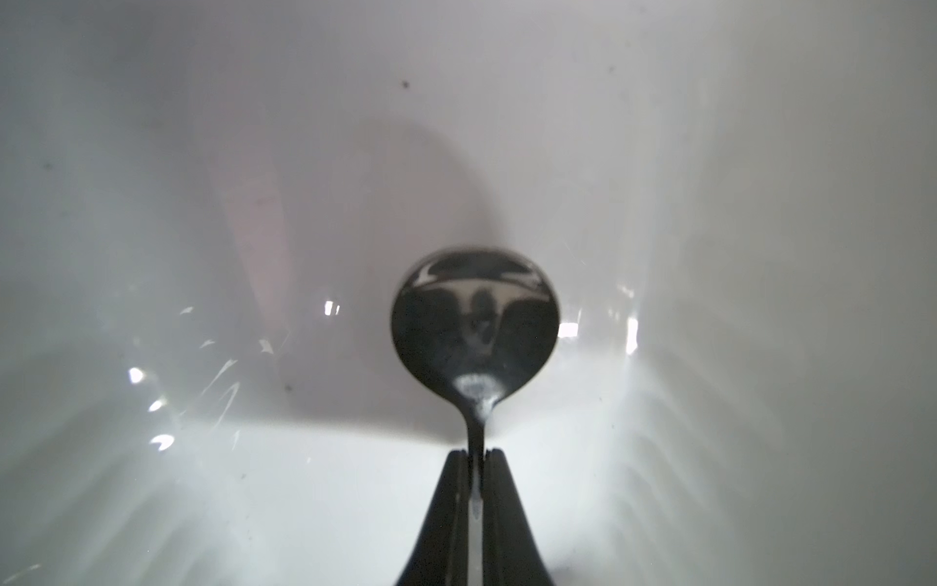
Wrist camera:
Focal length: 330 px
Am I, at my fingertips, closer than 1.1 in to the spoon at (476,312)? No.
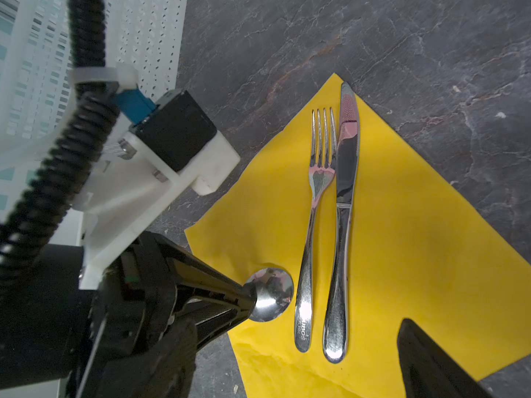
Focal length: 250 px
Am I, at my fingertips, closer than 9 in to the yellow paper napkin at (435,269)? Yes.
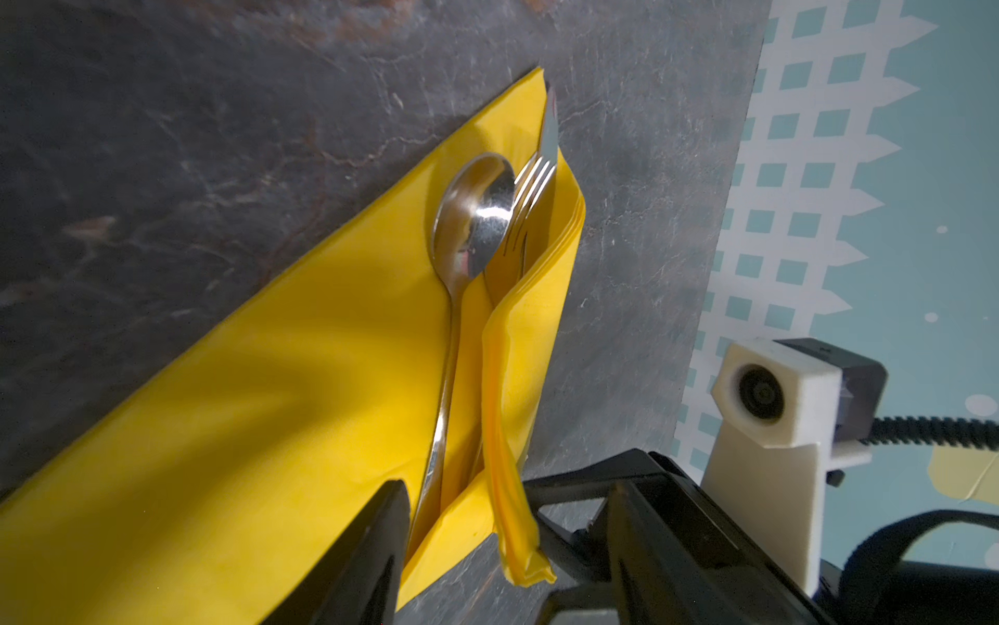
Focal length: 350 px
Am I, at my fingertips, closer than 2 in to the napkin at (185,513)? No.
